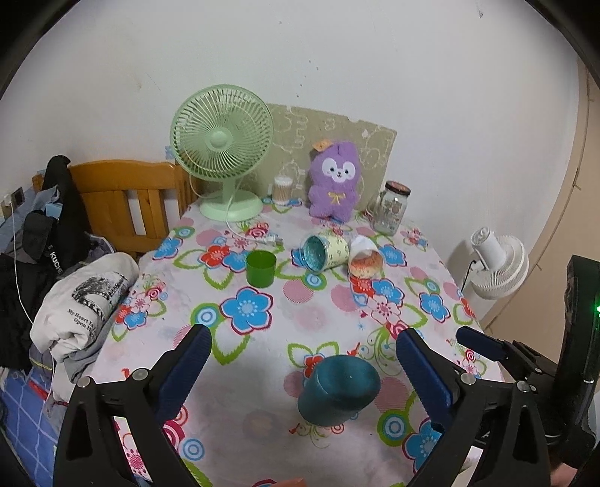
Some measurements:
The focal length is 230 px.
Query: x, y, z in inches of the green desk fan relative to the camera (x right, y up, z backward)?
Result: (-6.0, 9.9, -14.5)
